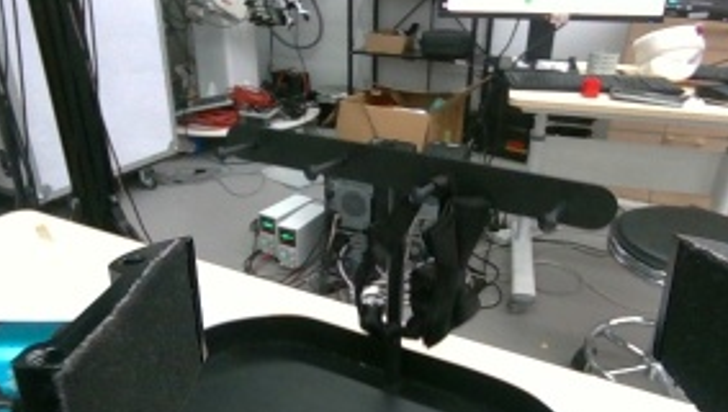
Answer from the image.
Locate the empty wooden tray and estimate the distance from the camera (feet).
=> Empty wooden tray not visible.
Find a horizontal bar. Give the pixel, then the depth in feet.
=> <430, 181>, 1.0 feet
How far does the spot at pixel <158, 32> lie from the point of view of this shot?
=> 8.1 feet.
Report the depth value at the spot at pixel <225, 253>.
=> 6.5 feet.
